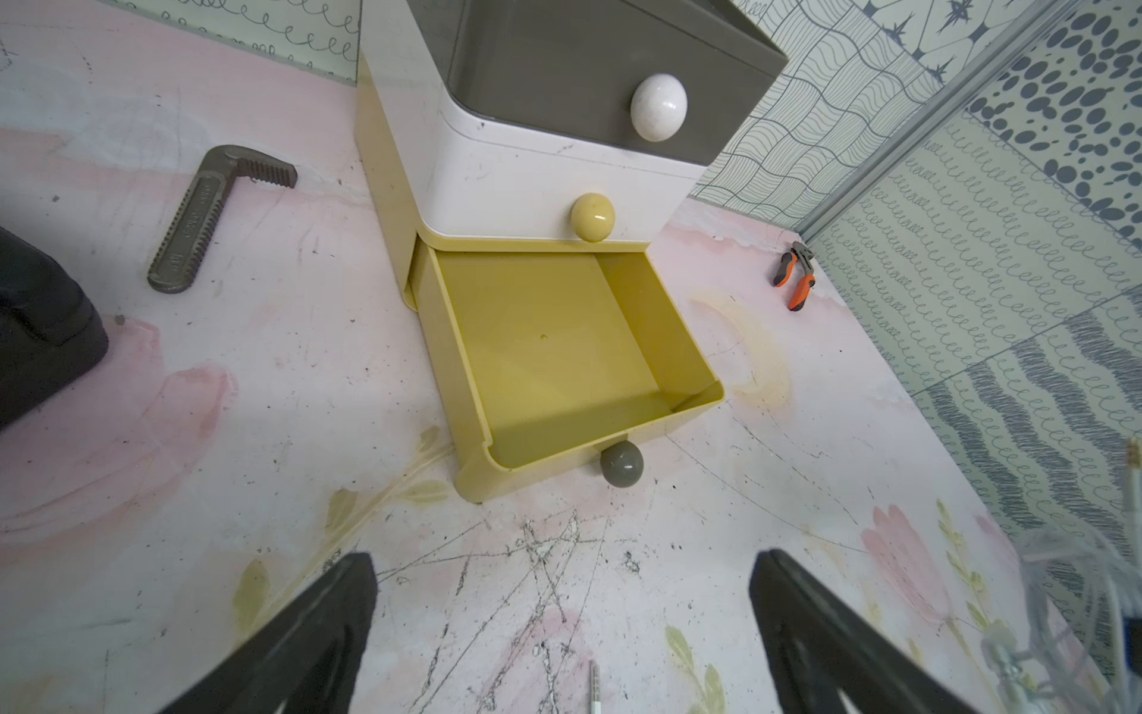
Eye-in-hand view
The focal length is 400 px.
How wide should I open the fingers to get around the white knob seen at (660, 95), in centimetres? 2.8 cm
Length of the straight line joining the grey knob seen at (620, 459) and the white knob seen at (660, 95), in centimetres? 19.3 cm
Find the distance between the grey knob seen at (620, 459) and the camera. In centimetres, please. 25.6 cm
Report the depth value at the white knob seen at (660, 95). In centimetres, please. 19.9 cm
